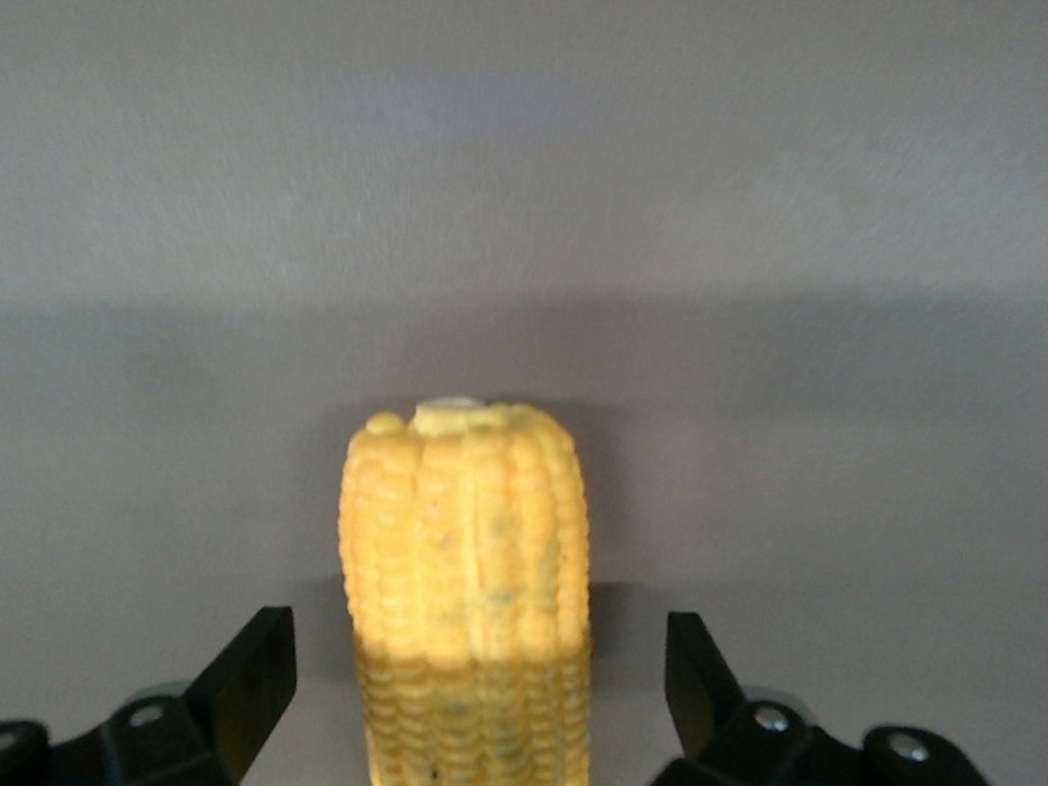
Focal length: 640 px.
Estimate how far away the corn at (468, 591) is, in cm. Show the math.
Actual span ≈ 4.7 cm
Endpoints: (346, 591), (588, 591)
Span in the image = 588 - 346 = 242 px
Depth = focal length · actual span / span in the image = 640 · 4.7 / 242 = 12.4 cm
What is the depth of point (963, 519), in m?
0.16
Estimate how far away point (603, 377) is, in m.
0.15
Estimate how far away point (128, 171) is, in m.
0.15
